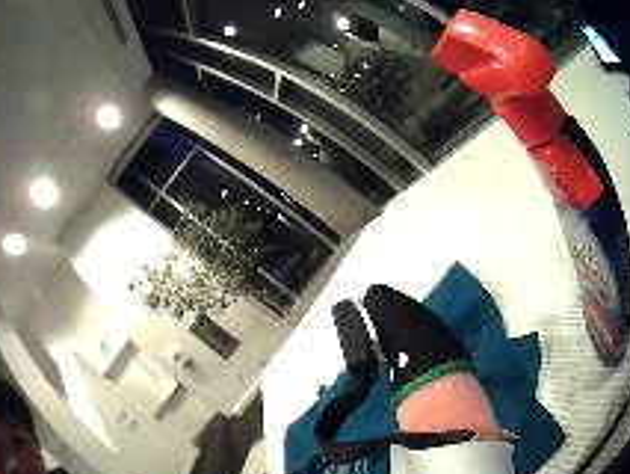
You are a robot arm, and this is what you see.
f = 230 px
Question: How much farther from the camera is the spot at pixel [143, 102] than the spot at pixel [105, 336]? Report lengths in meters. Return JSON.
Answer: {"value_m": 0.37}

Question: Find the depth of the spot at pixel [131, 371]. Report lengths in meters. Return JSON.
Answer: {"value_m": 2.35}

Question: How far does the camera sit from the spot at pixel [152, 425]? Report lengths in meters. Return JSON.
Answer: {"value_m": 2.11}

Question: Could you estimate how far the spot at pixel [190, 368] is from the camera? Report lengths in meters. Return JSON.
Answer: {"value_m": 2.50}

